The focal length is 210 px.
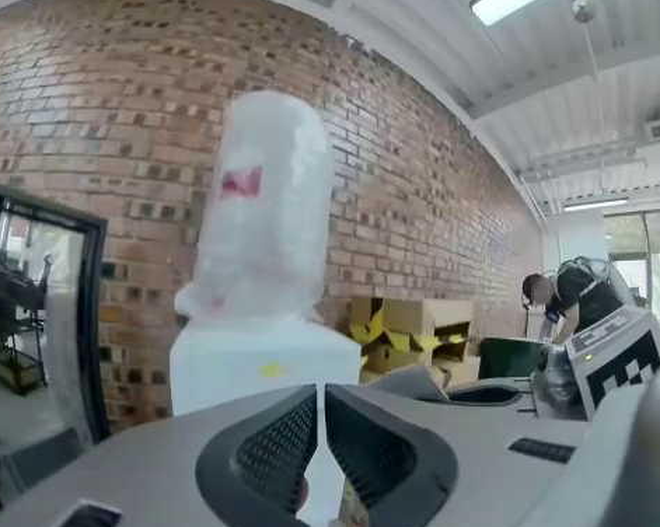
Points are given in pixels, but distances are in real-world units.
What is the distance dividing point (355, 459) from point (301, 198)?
14.26 inches

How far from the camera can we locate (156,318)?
47.7 cm

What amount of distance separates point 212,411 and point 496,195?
2.531m

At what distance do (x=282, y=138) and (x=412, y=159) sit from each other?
96.1 cm

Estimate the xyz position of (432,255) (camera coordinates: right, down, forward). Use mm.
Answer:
(556, -45, 1088)

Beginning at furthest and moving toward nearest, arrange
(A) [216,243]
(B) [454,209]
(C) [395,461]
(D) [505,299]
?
(D) [505,299] > (B) [454,209] > (A) [216,243] > (C) [395,461]

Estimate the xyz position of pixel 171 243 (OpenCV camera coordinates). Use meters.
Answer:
(-0.449, -0.062, 0.515)

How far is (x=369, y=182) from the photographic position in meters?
0.889

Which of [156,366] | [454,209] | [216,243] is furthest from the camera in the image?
[454,209]

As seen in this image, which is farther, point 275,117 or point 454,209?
point 454,209

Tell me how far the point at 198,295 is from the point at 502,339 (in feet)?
5.434

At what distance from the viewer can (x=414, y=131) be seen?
110.7 cm

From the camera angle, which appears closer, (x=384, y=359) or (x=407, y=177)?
(x=384, y=359)

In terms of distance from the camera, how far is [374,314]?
639 millimetres

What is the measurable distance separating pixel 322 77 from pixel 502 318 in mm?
2368

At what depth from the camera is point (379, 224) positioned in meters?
0.899

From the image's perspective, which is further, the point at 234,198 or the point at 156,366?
the point at 156,366

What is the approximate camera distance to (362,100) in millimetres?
916

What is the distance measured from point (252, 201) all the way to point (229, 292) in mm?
151

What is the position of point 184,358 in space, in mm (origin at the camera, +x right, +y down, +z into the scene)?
(-181, 116, 216)

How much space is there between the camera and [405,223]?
3.248 feet

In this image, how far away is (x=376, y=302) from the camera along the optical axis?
25.20 inches

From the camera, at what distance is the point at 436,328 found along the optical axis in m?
0.531
